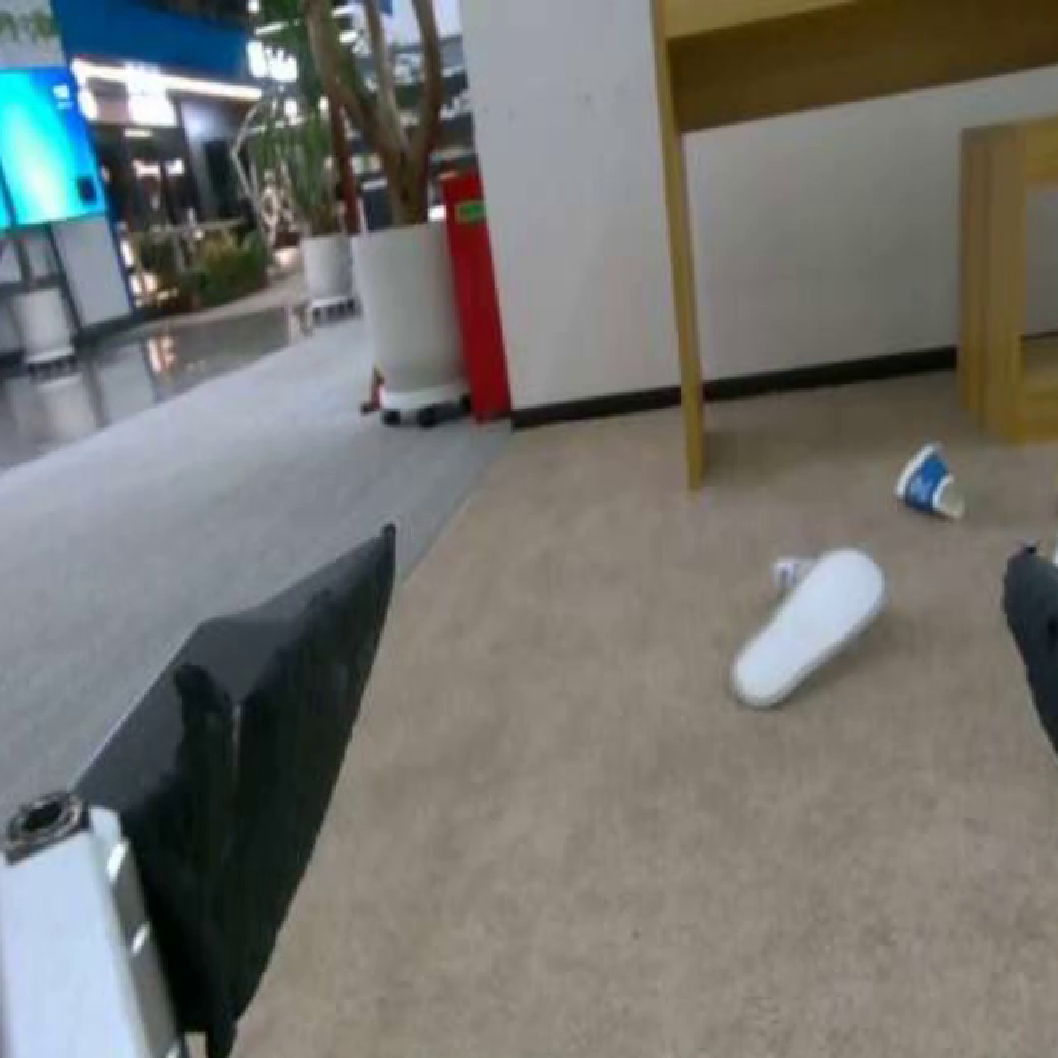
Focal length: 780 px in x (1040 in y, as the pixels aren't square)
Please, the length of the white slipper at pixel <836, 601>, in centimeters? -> 23.5 centimeters
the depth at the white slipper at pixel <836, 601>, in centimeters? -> 100.0 centimeters
